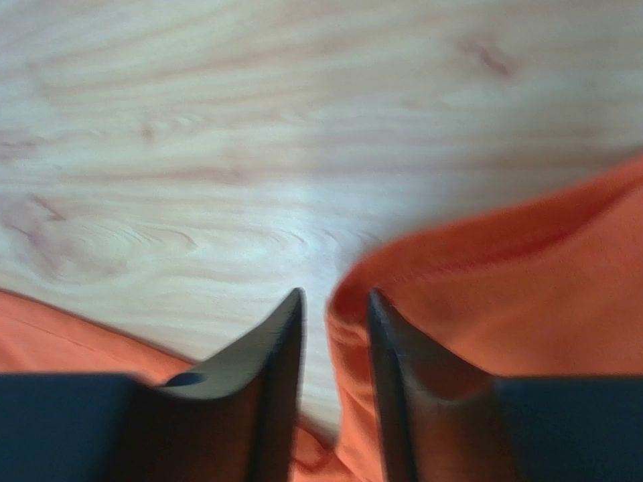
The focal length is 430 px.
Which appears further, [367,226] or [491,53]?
[367,226]

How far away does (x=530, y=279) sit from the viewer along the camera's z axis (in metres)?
0.12

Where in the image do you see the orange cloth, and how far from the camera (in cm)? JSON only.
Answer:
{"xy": [345, 331], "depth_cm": 15.9}

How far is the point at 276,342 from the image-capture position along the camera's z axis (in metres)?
0.10

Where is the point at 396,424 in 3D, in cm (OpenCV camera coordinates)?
(1.2, 3.0, 6.9)

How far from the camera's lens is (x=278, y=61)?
0.15 meters

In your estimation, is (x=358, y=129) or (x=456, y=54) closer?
(x=456, y=54)

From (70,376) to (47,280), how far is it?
305mm

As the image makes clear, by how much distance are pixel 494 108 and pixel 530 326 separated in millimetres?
65

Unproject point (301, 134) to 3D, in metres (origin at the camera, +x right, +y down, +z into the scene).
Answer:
(-0.007, -0.039, 0.158)

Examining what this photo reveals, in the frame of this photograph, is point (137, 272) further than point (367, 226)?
Yes

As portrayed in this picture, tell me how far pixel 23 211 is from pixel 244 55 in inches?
8.23

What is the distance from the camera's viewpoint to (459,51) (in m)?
0.12

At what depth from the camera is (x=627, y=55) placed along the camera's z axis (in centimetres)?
10.2

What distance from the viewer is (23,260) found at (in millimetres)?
302

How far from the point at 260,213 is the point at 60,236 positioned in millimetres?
161

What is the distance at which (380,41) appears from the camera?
0.13 meters

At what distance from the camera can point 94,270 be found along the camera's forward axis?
258 mm
